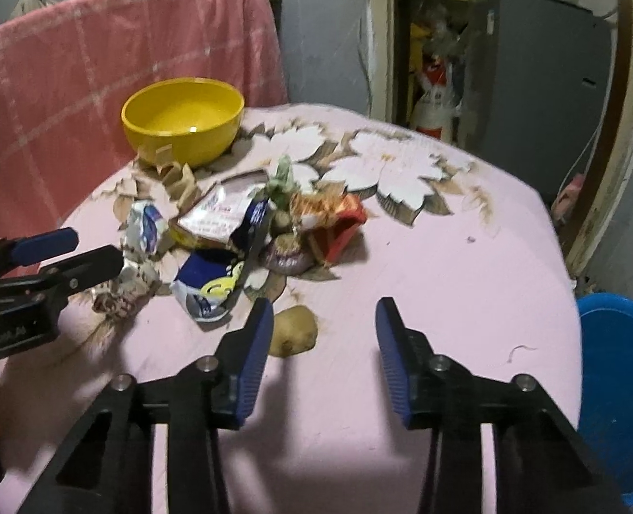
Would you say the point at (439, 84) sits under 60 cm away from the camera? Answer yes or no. no
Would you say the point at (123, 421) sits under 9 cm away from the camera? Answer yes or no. yes
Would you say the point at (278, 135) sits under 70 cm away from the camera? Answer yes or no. yes
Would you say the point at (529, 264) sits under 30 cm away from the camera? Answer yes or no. yes
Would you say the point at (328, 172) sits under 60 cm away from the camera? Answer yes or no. yes
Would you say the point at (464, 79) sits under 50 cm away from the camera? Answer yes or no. no
